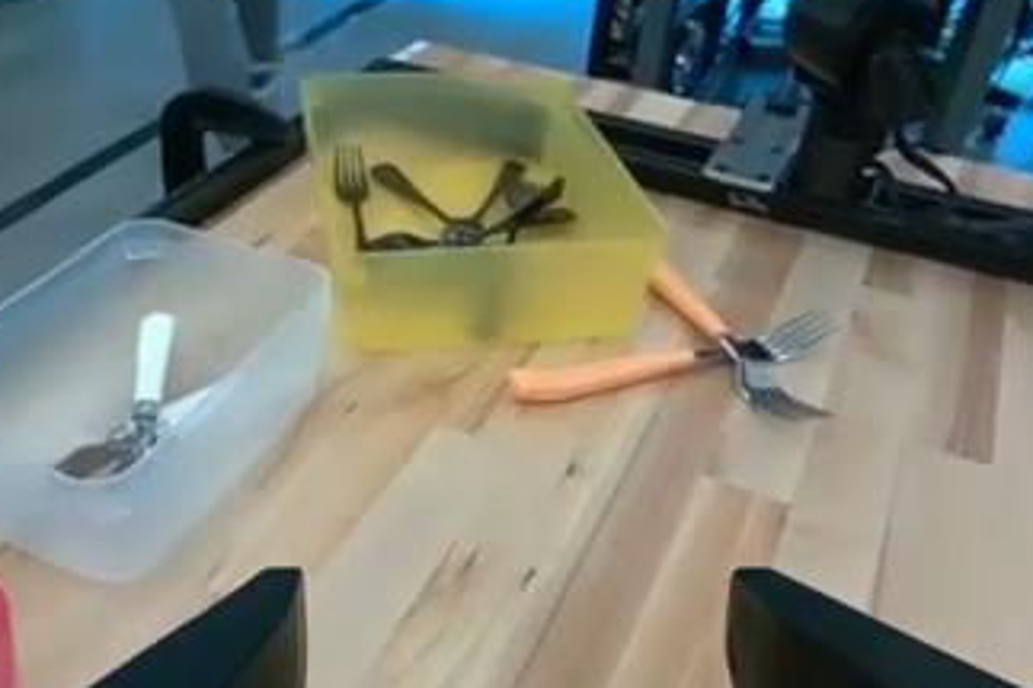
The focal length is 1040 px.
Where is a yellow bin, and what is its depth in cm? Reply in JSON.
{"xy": [551, 286], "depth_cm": 56.5}
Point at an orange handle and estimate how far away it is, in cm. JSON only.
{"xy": [586, 379], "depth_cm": 55.1}
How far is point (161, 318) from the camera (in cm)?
55.6
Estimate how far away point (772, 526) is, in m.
0.484
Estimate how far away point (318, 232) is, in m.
0.672
